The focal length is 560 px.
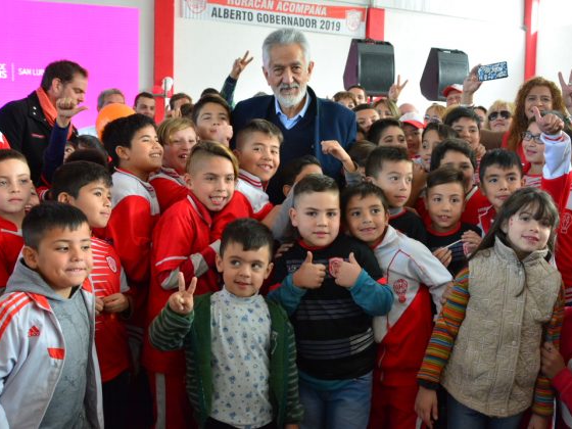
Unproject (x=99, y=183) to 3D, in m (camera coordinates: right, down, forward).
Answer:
(-0.68, -0.11, 2.06)

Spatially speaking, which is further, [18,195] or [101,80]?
[101,80]

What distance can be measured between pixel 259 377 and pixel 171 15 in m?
8.15

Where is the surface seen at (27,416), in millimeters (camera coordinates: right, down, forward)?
(-728, 568, 1593)

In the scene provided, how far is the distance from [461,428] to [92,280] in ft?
4.51

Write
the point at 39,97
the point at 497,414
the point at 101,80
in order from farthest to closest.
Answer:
1. the point at 101,80
2. the point at 39,97
3. the point at 497,414

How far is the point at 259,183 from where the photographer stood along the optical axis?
8.05 ft

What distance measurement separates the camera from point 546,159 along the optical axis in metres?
2.15

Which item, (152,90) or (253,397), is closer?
(253,397)

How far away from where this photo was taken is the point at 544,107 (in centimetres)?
317

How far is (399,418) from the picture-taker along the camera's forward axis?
80.7 inches

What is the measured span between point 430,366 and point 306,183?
0.78 metres

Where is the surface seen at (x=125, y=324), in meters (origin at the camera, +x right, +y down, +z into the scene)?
(-0.65, 0.44, 2.26)

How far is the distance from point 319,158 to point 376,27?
8.41 metres

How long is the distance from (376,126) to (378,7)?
8.06 metres

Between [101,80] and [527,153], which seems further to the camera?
[101,80]

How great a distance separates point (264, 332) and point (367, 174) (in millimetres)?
907

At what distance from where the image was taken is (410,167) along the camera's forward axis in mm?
2333

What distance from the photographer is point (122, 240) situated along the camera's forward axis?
215 cm

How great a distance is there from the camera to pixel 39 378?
63.6 inches

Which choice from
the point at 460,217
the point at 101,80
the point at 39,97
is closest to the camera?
the point at 460,217

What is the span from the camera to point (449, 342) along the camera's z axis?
74.4 inches

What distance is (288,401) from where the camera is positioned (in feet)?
6.14
